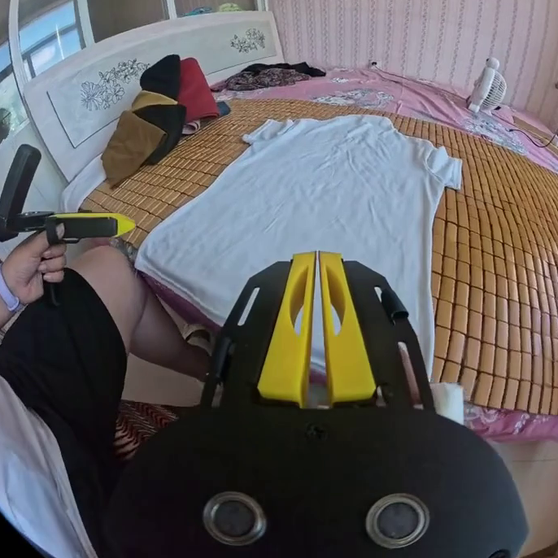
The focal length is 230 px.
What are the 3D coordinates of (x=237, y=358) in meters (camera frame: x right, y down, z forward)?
(-0.014, 0.026, 0.072)

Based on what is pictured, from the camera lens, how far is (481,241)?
0.277 meters

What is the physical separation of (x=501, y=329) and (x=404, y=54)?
1.879 meters

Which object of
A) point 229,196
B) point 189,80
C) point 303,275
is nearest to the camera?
point 303,275

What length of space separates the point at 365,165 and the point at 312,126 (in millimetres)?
247

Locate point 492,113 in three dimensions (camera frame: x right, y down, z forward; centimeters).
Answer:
(106.4, -82.8, 60.6)

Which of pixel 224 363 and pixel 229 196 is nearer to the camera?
pixel 224 363

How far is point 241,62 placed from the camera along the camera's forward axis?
3.698ft

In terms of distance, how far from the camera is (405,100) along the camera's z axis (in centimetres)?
67.3

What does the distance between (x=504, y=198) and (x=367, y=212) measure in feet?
1.158

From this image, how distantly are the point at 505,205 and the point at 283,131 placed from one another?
585 mm

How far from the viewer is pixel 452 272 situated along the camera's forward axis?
26.1 centimetres

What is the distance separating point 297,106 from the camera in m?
0.684

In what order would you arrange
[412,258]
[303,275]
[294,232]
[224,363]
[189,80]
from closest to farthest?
1. [224,363]
2. [303,275]
3. [412,258]
4. [294,232]
5. [189,80]

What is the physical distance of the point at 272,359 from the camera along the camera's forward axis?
71 mm

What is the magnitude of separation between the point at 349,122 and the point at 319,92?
0.455m

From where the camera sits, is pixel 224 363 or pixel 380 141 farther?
pixel 380 141

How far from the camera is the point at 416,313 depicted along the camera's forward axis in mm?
243

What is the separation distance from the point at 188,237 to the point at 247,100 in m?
0.833

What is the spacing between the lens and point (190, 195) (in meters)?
0.448

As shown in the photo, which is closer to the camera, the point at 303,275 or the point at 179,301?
the point at 303,275

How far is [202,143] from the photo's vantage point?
0.593m

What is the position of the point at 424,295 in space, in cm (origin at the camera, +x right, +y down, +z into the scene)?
(18.3, 2.6, 25.1)
